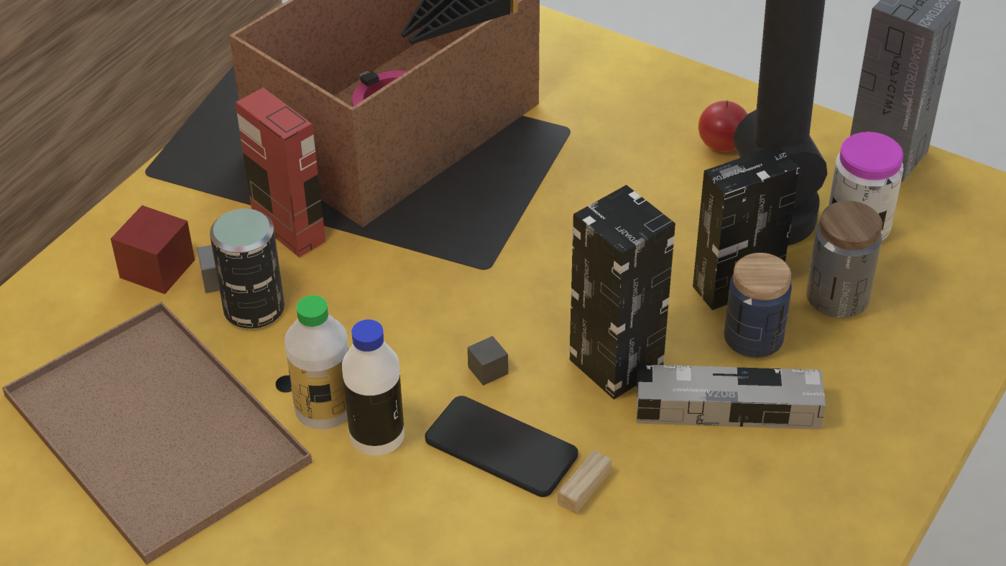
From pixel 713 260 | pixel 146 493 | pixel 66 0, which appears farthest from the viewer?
pixel 66 0

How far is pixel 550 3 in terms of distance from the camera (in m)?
3.360

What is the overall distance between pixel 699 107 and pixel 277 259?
595mm

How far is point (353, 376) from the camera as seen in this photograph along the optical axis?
1.636m

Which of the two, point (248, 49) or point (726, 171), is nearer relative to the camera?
point (726, 171)

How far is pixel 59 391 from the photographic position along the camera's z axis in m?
1.769

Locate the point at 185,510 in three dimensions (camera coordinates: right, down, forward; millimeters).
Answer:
(-308, 221, 1658)

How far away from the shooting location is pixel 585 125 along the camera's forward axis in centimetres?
207.2

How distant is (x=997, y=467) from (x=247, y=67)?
128.7 centimetres

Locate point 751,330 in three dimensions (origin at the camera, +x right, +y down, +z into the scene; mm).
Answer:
(257, 49, 1763)

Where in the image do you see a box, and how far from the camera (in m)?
(619, 289), 1.644 m

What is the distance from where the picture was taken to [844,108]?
312.3 cm

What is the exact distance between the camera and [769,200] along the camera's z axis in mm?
1768

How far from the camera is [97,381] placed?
5.836 ft

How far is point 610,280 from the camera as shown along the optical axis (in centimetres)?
165.1

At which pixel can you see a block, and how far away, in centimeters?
[487,360], 175.7 centimeters

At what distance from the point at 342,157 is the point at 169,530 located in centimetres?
47.5

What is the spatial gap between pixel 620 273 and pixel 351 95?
60.9 centimetres

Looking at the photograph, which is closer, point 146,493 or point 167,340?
point 146,493
